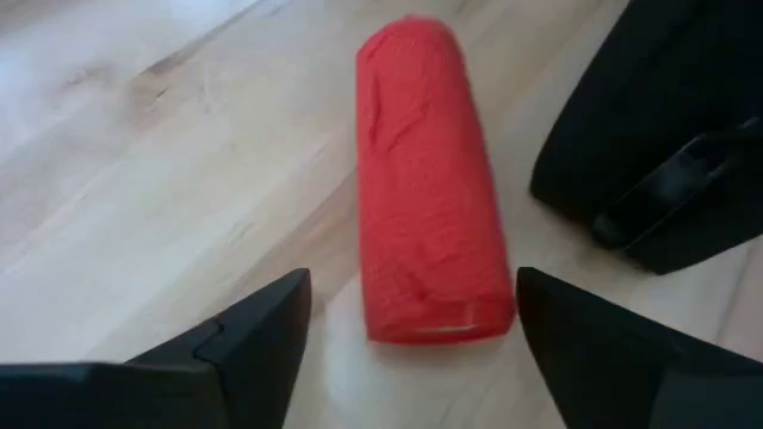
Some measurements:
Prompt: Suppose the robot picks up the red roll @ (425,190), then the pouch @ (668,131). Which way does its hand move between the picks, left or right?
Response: right

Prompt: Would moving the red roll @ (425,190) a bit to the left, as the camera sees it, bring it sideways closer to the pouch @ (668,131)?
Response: no

